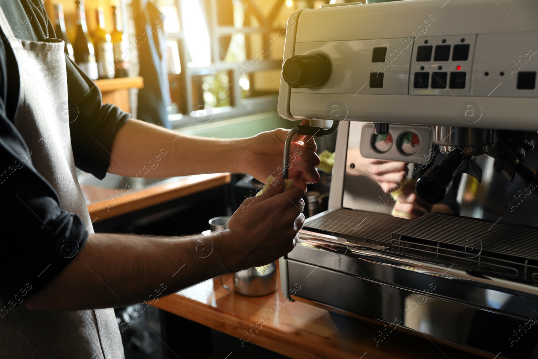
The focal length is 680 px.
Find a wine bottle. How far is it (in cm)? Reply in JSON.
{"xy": [119, 46], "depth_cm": 223.3}
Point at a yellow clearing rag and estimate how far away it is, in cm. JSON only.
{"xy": [265, 187], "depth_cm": 97.5}
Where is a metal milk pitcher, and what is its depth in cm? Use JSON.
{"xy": [250, 275], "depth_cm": 107.2}
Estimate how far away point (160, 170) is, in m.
1.182
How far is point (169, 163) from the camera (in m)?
1.177
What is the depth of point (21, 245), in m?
0.786
